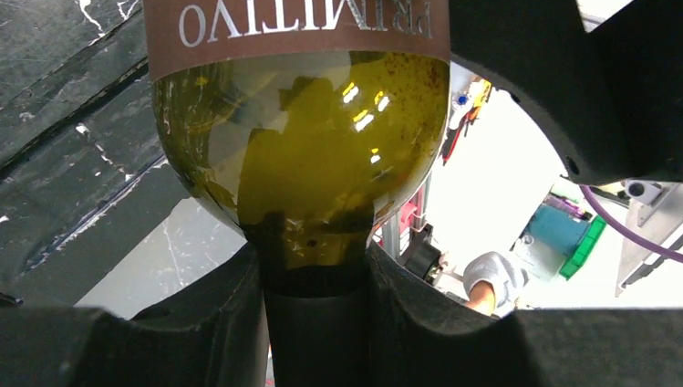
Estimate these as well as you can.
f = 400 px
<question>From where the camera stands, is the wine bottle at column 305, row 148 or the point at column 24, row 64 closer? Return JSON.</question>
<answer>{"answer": "wine bottle at column 305, row 148"}</answer>
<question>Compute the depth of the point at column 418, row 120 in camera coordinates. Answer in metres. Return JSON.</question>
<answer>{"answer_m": 0.082}</answer>
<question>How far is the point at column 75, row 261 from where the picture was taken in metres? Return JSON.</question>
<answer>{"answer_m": 0.288}</answer>
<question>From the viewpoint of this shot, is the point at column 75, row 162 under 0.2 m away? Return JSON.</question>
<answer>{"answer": false}</answer>
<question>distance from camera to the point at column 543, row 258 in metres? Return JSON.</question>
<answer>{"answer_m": 2.559}</answer>
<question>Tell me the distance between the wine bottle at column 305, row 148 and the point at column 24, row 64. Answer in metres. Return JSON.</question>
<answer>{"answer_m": 0.218}</answer>
